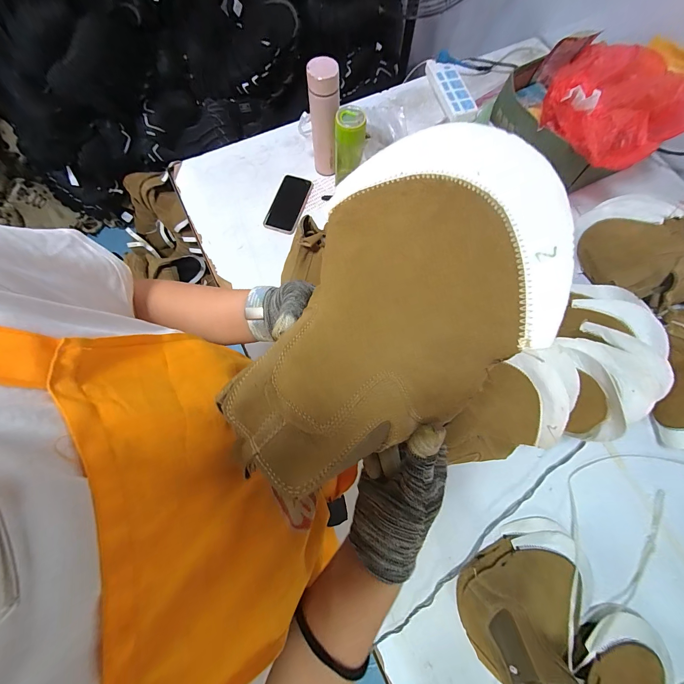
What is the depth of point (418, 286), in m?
0.163
